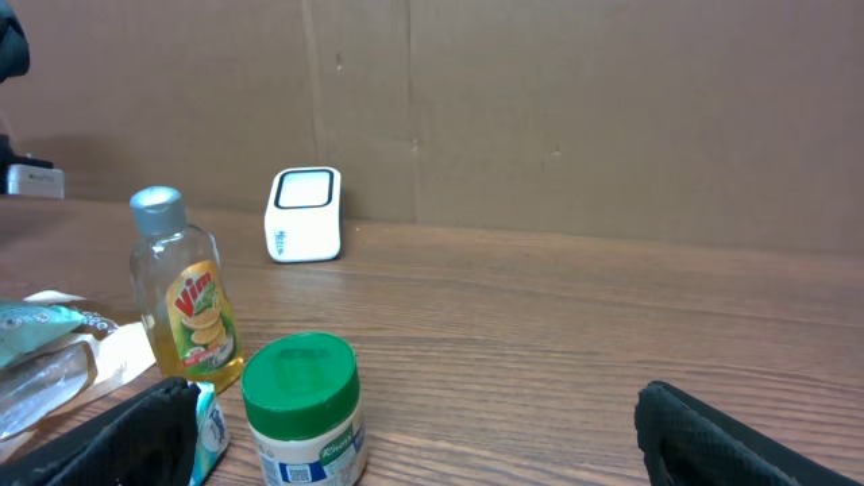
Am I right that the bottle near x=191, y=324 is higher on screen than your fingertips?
yes
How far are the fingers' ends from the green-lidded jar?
6.8 inches
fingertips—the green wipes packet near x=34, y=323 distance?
15.1 inches
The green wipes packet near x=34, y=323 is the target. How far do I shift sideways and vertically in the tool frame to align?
11.9 inches left, 4.8 inches down
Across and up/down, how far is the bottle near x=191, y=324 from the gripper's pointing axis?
6.8 inches left, 4.5 inches down
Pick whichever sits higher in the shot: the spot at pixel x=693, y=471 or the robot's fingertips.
the robot's fingertips
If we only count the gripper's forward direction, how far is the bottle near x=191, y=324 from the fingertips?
7.4 inches
